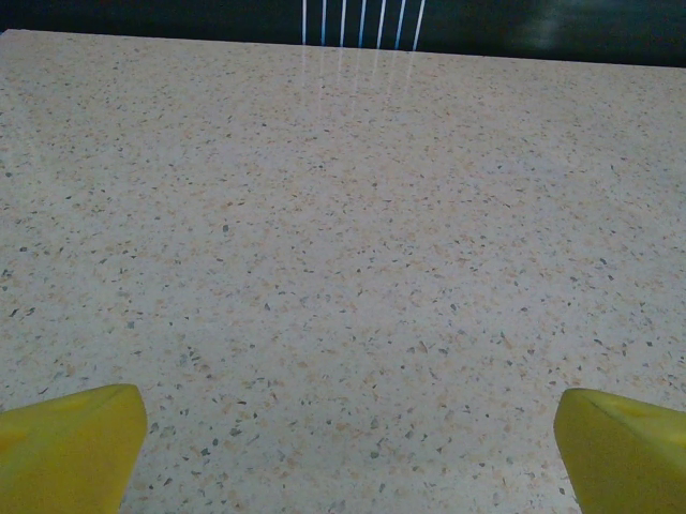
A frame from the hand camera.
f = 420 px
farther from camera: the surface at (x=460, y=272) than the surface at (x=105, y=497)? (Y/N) Y
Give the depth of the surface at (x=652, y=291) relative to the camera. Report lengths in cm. 22.2 cm
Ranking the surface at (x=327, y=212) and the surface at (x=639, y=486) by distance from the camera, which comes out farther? The surface at (x=327, y=212)
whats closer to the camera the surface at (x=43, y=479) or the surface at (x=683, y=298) The surface at (x=43, y=479)
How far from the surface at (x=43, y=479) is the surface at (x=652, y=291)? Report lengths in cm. 26.5 cm
